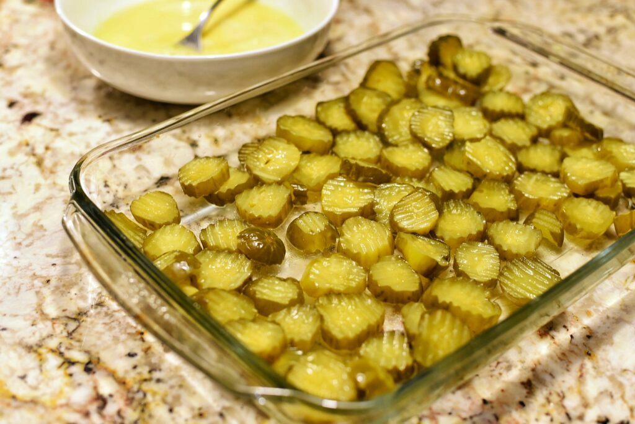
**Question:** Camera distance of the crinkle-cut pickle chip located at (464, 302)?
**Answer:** about 40 centimeters

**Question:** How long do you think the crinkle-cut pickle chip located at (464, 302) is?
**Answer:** about 3 centimeters

